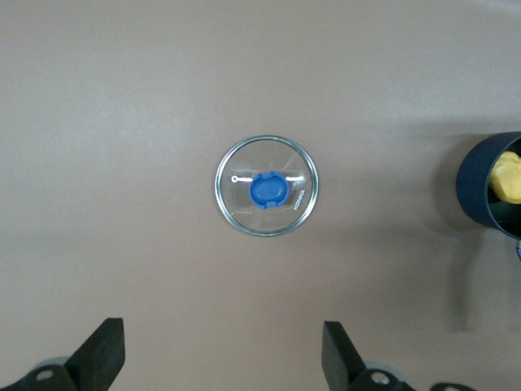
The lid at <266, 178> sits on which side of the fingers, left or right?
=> right
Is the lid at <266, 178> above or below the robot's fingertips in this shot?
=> above
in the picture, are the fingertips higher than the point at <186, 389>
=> yes
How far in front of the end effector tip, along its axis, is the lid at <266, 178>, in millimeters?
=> 366mm
